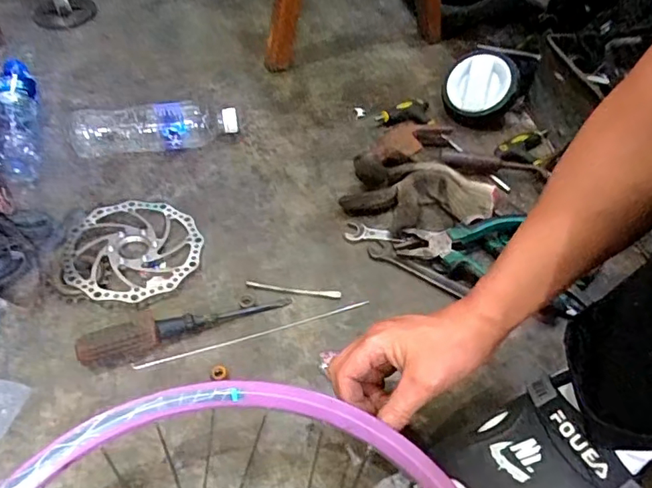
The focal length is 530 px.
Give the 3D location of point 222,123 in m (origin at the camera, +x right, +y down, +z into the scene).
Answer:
(-0.144, -0.168, 0.731)

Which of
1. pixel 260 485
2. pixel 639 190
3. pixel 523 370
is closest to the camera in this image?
pixel 639 190

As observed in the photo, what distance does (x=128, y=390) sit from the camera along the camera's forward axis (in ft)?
1.661

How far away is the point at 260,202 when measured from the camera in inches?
26.27

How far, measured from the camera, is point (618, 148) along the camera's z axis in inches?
14.26

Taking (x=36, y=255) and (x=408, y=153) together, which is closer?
(x=36, y=255)

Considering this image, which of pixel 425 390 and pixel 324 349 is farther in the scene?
pixel 324 349

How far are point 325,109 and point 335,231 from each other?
0.246 meters

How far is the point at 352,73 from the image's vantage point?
0.864 meters

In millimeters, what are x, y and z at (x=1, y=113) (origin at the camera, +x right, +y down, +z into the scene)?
(-454, -183, 735)

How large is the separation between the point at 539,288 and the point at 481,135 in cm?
40.6

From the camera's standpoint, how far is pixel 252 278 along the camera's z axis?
0.595m

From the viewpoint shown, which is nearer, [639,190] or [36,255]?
[639,190]

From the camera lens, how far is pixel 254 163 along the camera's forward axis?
2.347 ft

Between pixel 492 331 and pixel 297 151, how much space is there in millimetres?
412

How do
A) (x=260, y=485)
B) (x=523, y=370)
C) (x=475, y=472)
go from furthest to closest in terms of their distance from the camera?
(x=523, y=370)
(x=260, y=485)
(x=475, y=472)

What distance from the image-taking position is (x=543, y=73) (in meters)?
0.728

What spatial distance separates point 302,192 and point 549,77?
1.238 ft

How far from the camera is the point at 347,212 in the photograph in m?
0.660

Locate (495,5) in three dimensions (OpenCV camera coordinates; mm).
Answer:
(275, -386, 851)

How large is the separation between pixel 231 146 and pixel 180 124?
74mm

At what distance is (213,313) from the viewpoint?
0.565m

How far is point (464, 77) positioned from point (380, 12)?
0.306m
